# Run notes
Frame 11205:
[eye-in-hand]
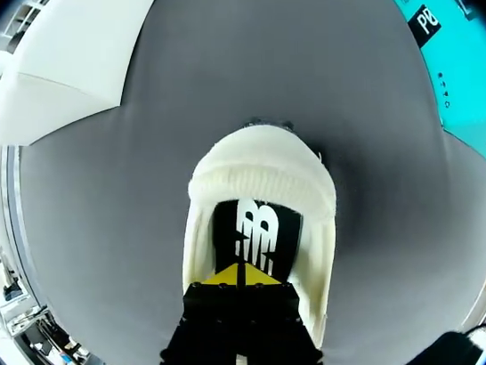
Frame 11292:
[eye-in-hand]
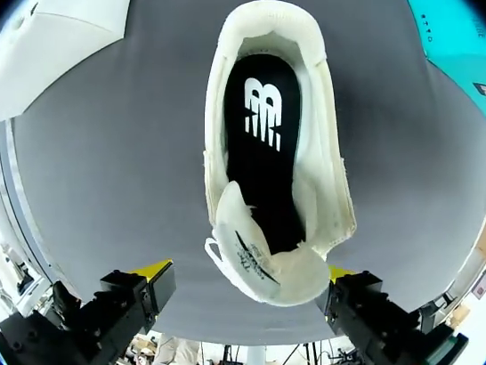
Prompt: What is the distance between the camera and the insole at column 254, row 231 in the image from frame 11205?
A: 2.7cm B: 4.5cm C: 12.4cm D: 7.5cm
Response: C

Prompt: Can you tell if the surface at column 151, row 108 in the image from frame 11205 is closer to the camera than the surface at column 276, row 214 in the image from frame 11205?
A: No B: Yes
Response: A

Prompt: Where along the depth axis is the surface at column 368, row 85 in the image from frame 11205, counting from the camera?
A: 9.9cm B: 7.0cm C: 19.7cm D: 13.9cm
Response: D

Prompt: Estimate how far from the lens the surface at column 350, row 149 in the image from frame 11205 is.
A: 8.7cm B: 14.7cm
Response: B

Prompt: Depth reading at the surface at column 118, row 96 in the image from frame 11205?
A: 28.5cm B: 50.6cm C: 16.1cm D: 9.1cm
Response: C

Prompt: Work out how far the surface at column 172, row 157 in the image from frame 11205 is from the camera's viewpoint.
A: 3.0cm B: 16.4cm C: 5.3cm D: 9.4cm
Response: B

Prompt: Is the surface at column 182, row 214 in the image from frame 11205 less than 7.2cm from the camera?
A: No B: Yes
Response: A

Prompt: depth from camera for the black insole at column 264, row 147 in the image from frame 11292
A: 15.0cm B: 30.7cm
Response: A

